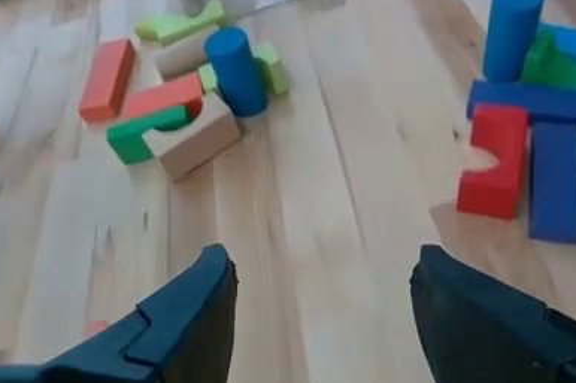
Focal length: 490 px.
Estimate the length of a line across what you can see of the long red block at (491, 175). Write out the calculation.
True size ≈ 6.5 cm
Edges: (486, 214), (501, 107)
Size in pixels = √((501 − 486)² + (214 − 107)²) = 108 px
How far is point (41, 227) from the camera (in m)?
0.348
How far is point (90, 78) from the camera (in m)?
0.421
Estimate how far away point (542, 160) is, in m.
0.273
